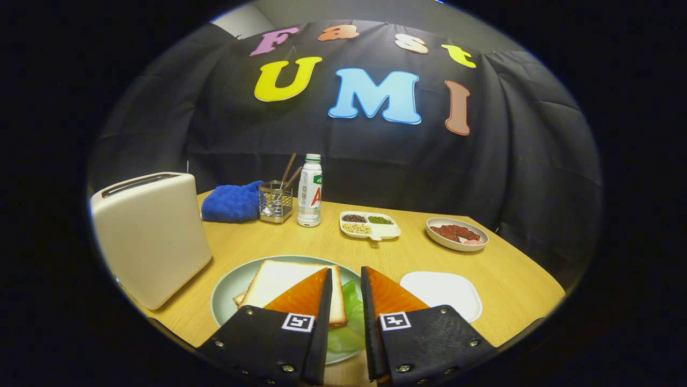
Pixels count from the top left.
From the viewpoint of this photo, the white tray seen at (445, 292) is 22 centimetres away.
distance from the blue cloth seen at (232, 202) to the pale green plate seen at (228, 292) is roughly 31 centimetres
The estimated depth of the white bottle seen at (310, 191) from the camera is 42 centimetres.
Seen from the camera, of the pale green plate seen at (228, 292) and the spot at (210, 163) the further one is the spot at (210, 163).
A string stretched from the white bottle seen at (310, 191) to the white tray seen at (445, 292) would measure 38 centimetres.
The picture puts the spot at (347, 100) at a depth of 57 centimetres.
